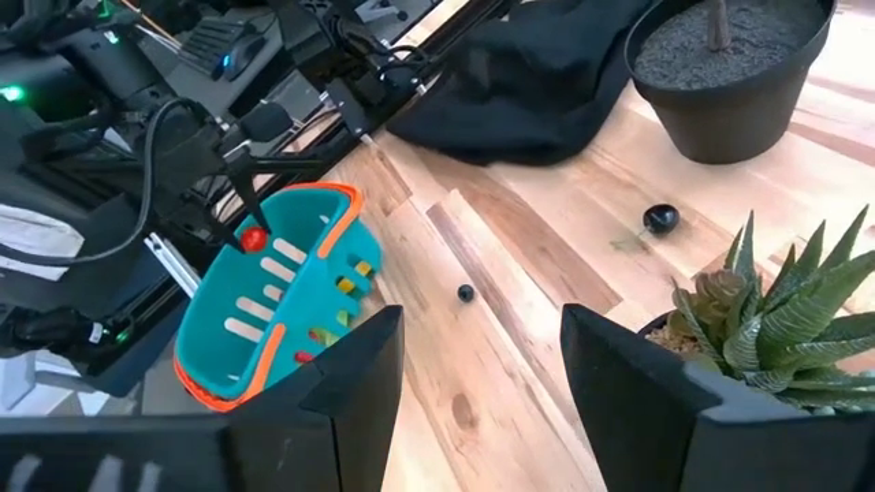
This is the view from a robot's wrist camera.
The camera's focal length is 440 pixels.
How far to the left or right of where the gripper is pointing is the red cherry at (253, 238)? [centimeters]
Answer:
Left: 22.2 centimeters.
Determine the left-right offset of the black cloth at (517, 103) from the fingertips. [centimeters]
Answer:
Right: 6.7 centimeters.
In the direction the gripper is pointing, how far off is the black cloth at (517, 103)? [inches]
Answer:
About 16.3 inches.
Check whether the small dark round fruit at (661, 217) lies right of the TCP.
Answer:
Yes.
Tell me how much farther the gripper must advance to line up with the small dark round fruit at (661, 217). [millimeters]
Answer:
About 226 millimeters.
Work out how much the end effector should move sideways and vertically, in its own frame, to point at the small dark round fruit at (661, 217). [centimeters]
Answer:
Right: 15.2 centimeters, then down: 4.2 centimeters.
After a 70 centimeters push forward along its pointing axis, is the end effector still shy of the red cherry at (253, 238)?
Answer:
No.
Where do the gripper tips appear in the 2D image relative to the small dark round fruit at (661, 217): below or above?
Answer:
Below.
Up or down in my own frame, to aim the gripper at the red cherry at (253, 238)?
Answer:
Down.
